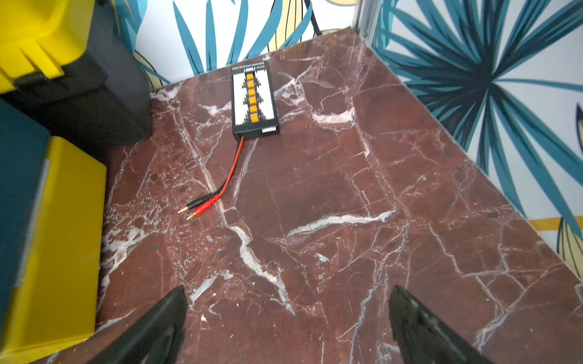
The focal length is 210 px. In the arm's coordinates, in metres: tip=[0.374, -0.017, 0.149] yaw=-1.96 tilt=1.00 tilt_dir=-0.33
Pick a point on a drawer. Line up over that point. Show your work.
Drawer: pixel (63, 236)
Spot straight below the gripper: (298, 302)
Gap right in the image ~ -0.233 m
Gap up in the image ~ 0.050 m
Image right, in the arm's axes = (cos(yaw), sin(yaw)) = (cos(-1.96), sin(-1.96)) = (-0.379, -0.925)
Image up, in the arm's axes = (-sin(yaw), cos(yaw)) = (0.925, -0.379)
Move = gap right * image right + gap up * image up = -0.233 * (-0.379, -0.925) + 0.050 * (0.925, -0.379) = (0.135, 0.197) m
New position = tip + move = (0.374, -0.017) + (0.135, 0.197) = (0.509, 0.180) m
Length of the move = sqrt(0.135**2 + 0.197**2) = 0.239 m
Lined up before moving (within 0.02 m)? 0.239 >= 0.02, so no
